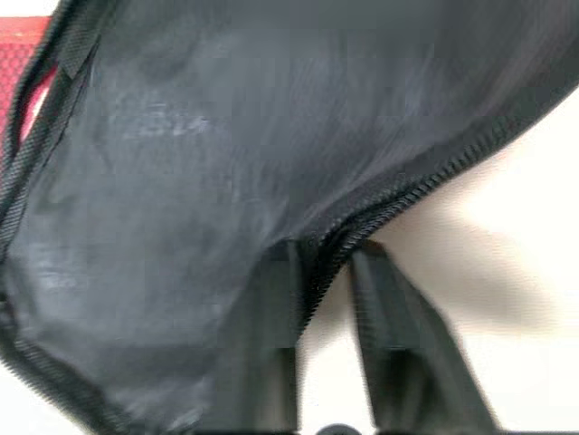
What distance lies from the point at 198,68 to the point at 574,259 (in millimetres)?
124

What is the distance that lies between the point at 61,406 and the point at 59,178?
79 mm

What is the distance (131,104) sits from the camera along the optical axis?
121 millimetres

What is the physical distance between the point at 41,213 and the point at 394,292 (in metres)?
0.125

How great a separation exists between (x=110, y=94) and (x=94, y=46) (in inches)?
0.79

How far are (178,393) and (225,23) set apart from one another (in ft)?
0.386

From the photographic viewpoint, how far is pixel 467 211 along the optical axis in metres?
0.101

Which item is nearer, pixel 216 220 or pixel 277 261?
pixel 277 261

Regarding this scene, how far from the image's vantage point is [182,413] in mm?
109

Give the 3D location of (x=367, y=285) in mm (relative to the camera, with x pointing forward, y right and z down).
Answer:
(73, 17, 14)

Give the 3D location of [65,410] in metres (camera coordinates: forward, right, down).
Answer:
(0.120, -0.074, 0.066)

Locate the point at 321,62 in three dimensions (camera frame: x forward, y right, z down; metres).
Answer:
(0.102, 0.011, -0.045)

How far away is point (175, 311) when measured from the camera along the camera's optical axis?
11.1 centimetres

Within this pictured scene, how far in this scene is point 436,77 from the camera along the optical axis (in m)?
0.093

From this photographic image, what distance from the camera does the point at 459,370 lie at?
0.201 ft

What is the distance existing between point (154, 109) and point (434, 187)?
91 mm

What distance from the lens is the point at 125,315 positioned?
4.59 inches

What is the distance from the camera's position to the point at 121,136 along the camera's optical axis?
4.78 inches

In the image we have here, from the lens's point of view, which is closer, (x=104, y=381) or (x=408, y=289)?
(x=408, y=289)

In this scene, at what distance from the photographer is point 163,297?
0.370 ft

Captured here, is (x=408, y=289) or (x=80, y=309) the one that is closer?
(x=408, y=289)
